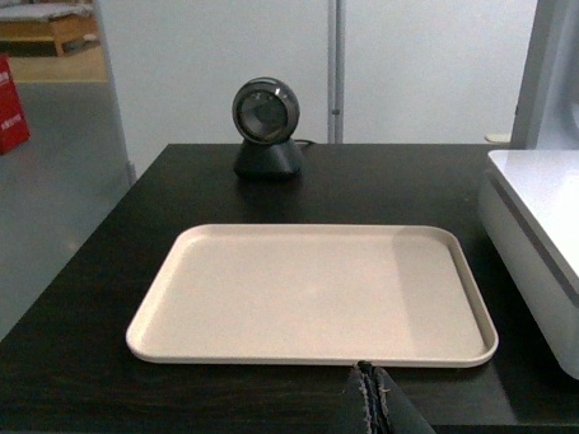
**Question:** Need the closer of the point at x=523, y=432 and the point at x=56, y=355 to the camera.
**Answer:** the point at x=523, y=432

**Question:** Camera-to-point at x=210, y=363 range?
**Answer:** approximately 40.0 cm

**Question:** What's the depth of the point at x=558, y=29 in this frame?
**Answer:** approximately 58.6 cm

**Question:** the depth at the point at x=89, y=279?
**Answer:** approximately 52.6 cm

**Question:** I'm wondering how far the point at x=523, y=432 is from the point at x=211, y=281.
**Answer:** approximately 30.8 cm

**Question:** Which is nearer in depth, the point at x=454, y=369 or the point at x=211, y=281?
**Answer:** the point at x=454, y=369

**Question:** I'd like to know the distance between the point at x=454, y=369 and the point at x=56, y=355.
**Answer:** approximately 32.2 cm

